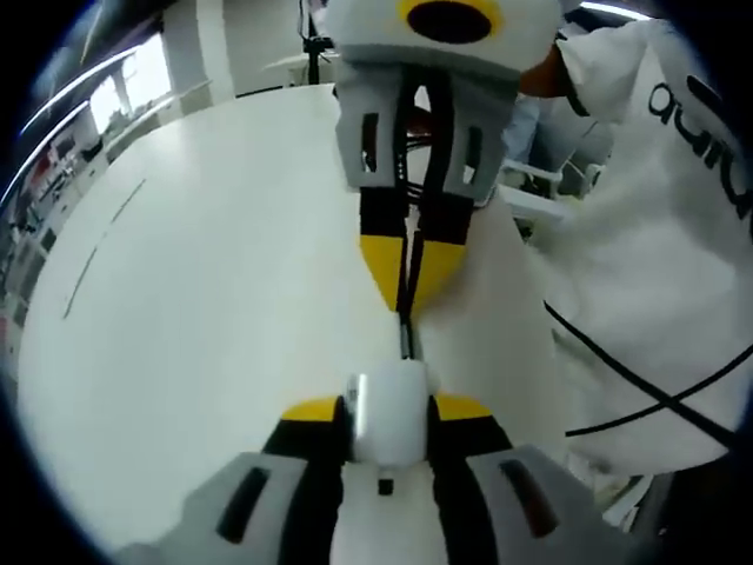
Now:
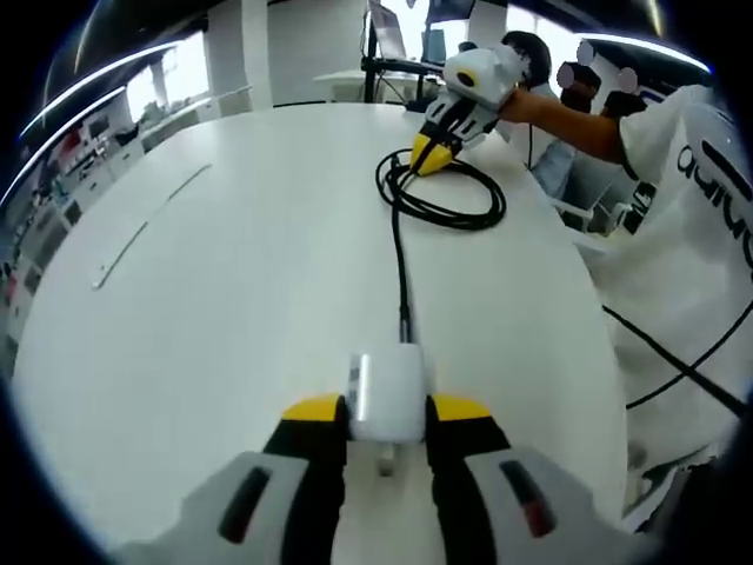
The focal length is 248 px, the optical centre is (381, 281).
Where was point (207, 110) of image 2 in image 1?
[167, 111]
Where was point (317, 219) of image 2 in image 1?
[211, 227]
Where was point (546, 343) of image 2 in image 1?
[443, 350]
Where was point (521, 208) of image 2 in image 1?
hidden
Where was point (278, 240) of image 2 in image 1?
[179, 255]
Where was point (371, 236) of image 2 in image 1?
[253, 237]
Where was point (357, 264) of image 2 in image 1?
[234, 271]
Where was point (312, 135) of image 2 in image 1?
[236, 132]
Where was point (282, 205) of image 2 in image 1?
[189, 216]
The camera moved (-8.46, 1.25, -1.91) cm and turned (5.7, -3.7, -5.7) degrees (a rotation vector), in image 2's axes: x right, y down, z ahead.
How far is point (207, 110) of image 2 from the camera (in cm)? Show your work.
Match in image 1: (167, 111)
Lens distortion: too large to triangulate
Depth by eye: about 177.0 cm
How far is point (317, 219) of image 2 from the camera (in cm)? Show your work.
Match in image 1: (211, 227)
Lens distortion: too large to triangulate
Depth by eye: about 23.1 cm
